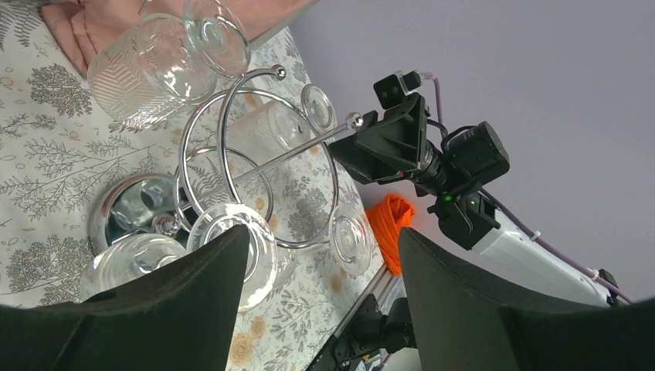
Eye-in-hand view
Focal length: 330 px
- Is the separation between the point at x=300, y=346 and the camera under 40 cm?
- No
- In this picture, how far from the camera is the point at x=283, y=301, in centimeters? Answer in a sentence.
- The z-distance from the camera to the point at x=283, y=301 is 55.0 cm.
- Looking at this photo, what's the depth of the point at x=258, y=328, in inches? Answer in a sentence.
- The point at x=258, y=328 appears at a camera distance of 19.4 in.
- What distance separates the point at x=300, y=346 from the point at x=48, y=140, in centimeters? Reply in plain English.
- Straight-line distance, the point at x=300, y=346 to the point at x=48, y=140: 45.0 cm.
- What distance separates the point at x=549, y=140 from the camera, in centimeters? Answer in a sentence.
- The point at x=549, y=140 has a depth from the camera of 71.0 cm.
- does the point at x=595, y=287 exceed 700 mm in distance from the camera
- No
